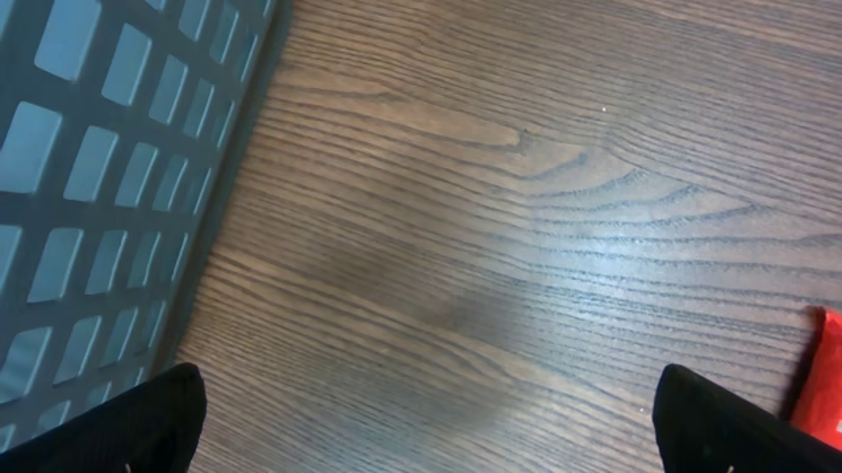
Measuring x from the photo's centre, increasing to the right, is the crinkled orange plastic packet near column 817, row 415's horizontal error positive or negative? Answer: positive
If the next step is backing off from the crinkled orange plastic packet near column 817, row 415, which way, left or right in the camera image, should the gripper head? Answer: left
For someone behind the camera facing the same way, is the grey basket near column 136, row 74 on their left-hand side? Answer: yes
